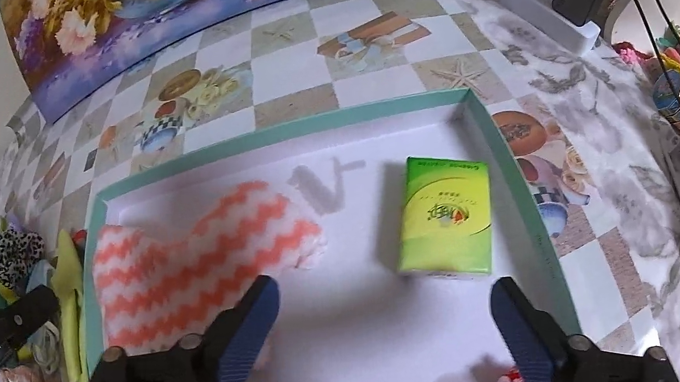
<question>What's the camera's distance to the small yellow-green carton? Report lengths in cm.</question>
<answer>I'd estimate 15.3 cm.</answer>
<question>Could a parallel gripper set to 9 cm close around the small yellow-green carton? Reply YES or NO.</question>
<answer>YES</answer>
